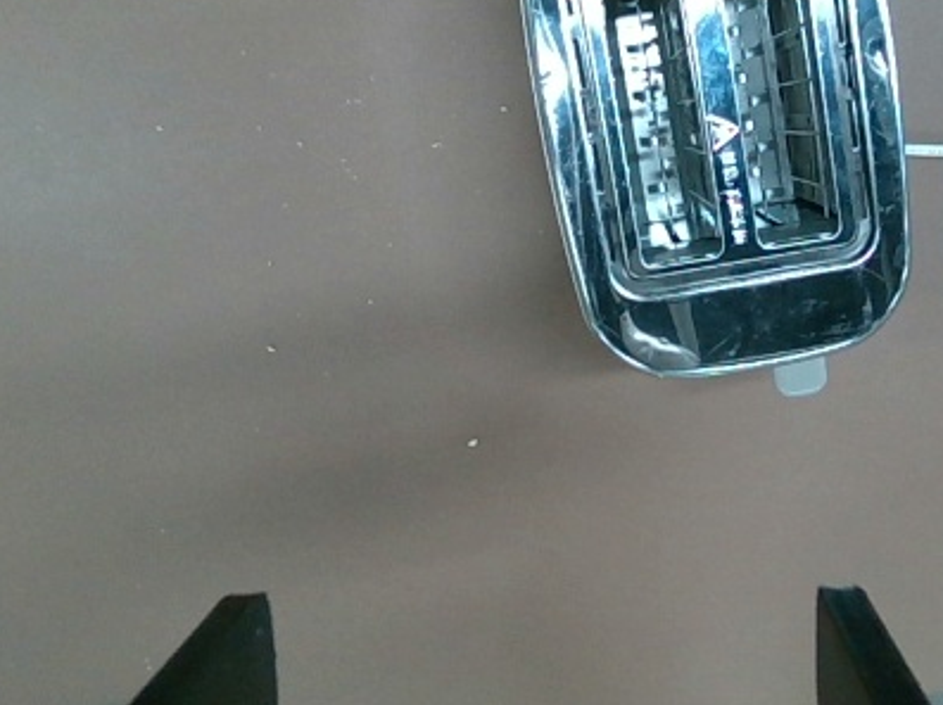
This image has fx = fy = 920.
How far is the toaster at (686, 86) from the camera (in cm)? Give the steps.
True size ≈ 15.5 cm
Edges: (537, 109), (894, 56)
Apparent size = √((894 − 537)² + (109 − 56)²) = 361 px
Depth = focal length × true size ÷ apparent size = 920 × 15.5 ÷ 361 = 39.5 cm
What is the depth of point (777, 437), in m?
0.608
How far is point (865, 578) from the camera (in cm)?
62.2
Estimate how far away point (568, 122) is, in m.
0.396
